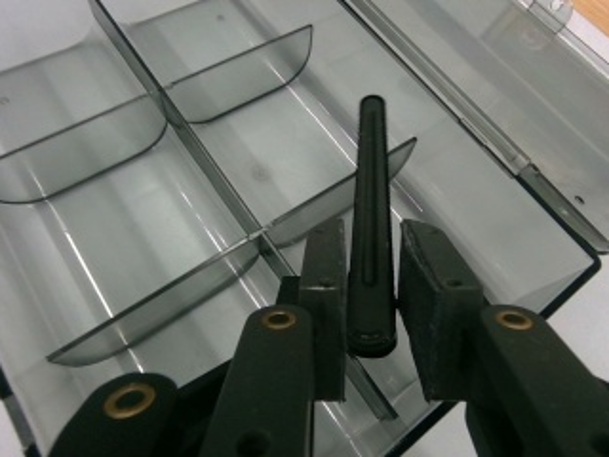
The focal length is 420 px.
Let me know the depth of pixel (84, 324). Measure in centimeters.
12.6
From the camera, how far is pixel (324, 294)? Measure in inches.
3.0
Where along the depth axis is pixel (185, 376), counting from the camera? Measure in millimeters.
121
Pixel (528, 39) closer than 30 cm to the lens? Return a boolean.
True
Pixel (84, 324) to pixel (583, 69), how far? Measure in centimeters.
22.8
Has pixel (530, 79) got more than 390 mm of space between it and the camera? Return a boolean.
False
